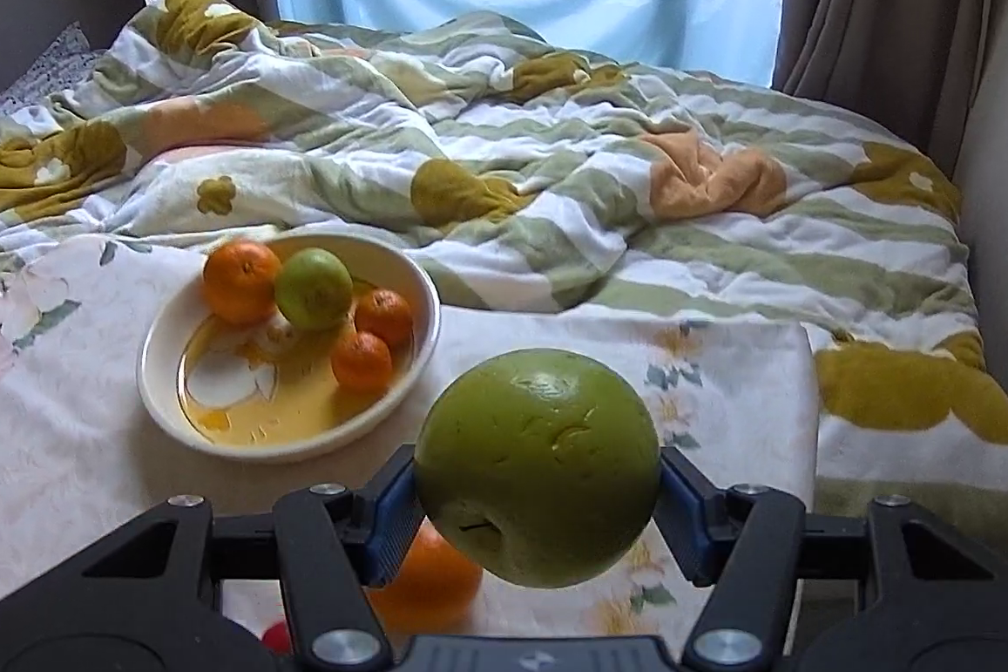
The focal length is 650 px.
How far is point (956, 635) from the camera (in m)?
0.051
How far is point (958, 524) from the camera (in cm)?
41.6
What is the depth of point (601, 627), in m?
0.275
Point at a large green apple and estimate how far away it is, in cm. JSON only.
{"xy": [537, 459], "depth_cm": 10.9}
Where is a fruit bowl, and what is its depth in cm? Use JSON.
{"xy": [377, 267], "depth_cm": 43.9}
